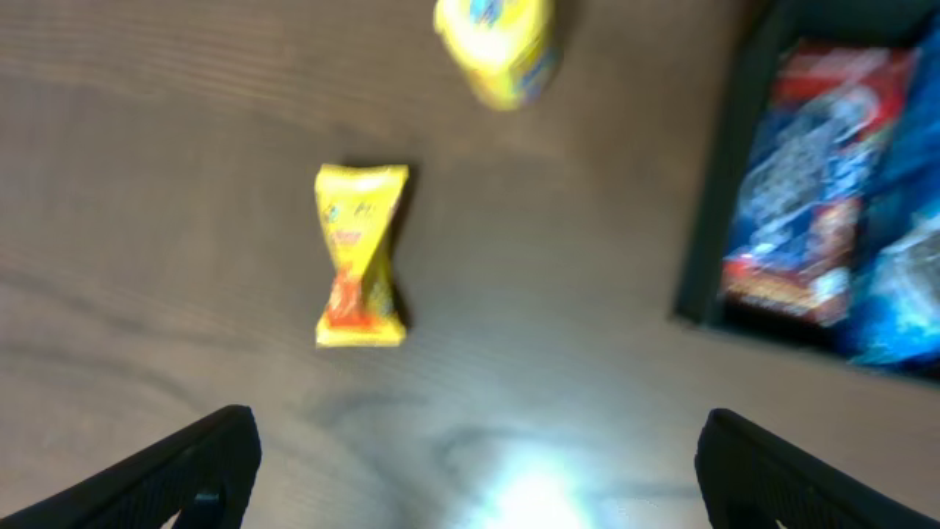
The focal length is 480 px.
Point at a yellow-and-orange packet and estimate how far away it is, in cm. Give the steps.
Pixel: (357, 191)
Edge pixels: (358, 346), (361, 168)
Apparent size = sqrt((361 - 358)**2 + (346 - 168)**2) = 178 px
Physical size ~ 12.7 cm
Depth = focal length * physical size / apparent size = 480 * 12.7 / 178 = 34.2 cm
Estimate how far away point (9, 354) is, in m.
0.432
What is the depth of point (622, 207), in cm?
32.0
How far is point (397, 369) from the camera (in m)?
0.351
